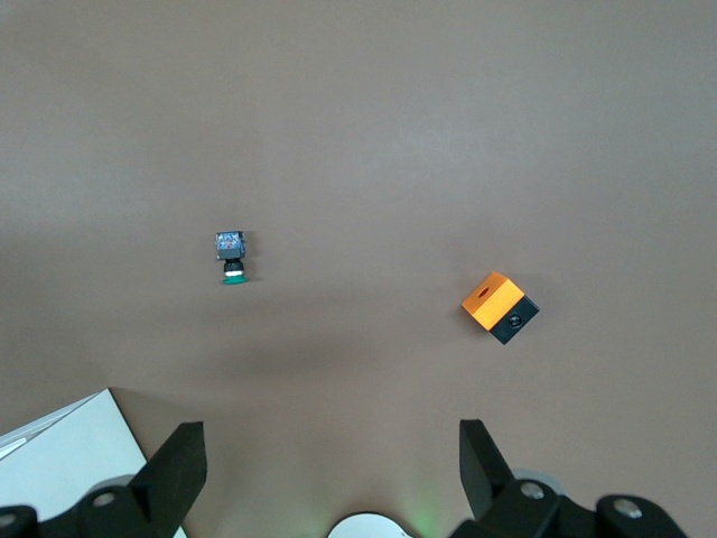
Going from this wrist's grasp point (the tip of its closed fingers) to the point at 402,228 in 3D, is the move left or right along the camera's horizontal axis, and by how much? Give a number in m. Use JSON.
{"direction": "right", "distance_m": 0.074}

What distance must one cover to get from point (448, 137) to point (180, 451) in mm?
595

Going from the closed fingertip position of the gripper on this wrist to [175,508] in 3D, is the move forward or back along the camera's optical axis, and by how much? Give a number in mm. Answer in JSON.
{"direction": "back", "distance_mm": 38}

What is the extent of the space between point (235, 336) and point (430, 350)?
0.309 metres

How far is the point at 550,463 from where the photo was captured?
2.327 ft

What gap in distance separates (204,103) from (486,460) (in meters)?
0.653

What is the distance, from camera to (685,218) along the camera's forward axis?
64.6cm

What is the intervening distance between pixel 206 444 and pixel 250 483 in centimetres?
9.9

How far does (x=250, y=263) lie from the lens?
67.1 centimetres

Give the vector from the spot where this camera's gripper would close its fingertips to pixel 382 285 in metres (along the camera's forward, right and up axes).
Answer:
(0.508, 0.044, 0.037)

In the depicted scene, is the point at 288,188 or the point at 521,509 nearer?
the point at 521,509

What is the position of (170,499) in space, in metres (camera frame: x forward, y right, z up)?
(0.123, -0.054, -0.065)

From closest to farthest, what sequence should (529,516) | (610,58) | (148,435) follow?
(529,516), (610,58), (148,435)

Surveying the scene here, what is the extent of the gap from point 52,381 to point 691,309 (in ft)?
3.367

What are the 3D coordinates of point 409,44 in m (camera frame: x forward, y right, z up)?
(0.618, 0.069, 0.325)

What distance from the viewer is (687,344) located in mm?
674

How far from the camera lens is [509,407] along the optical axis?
69.6 cm

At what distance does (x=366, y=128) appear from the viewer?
638 mm

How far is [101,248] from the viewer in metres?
0.672

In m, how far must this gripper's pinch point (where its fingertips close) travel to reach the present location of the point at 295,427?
0.585

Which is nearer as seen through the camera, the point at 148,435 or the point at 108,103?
the point at 108,103

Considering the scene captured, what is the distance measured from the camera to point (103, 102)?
640 mm

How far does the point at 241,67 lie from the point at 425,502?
0.747 meters

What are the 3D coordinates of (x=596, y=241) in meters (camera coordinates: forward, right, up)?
(0.655, 0.358, 0.044)

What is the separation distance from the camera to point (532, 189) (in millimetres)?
646

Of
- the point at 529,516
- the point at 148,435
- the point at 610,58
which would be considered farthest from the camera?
the point at 148,435
